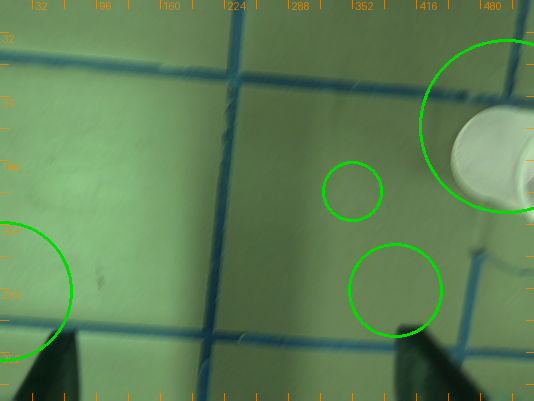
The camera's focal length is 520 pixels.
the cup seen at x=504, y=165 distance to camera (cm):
38
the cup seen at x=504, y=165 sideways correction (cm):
right: 22
